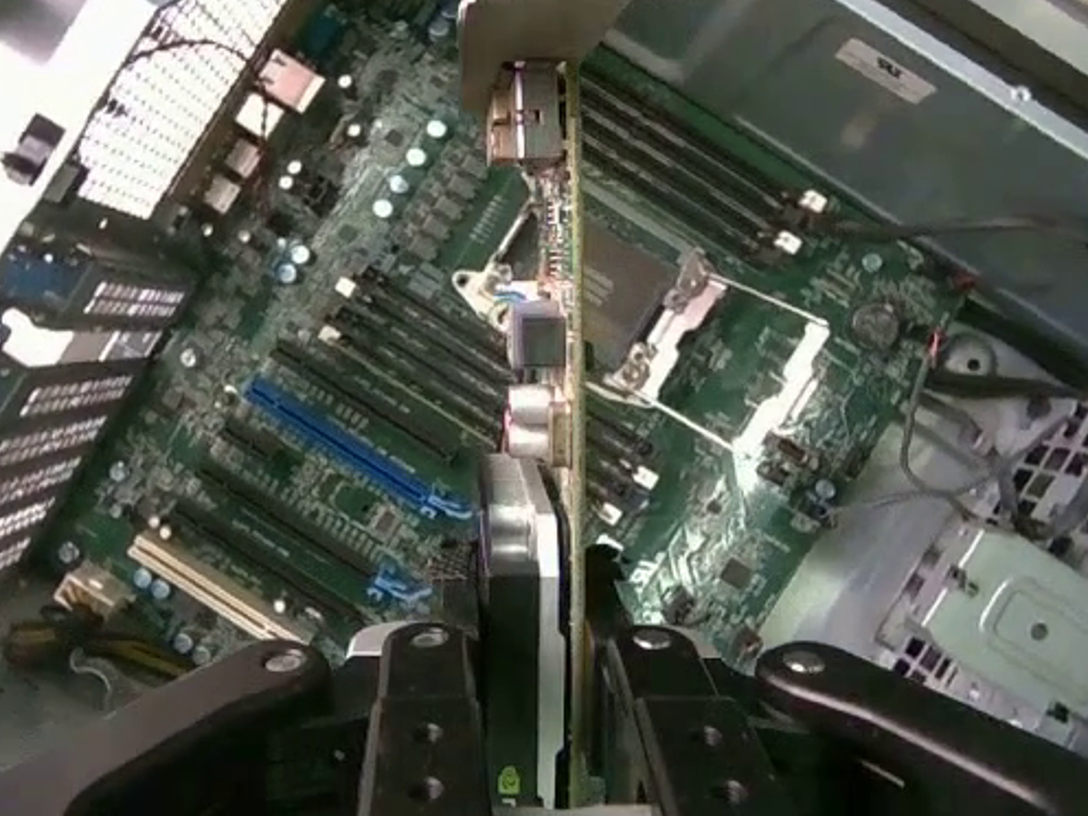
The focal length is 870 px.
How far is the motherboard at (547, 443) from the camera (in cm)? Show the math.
Real size ~ 29.3 cm
Endpoints: (207, 243), (785, 583)
Size in the image = sqrt((785 - 207)**2 + (583 - 243)**2) = 671 px
Distance = focal length * real size / size in the image = 870 * 29.3 / 671 = 38.0 cm
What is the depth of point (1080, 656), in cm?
29.7
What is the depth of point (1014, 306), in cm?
37.4
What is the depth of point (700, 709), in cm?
8.8
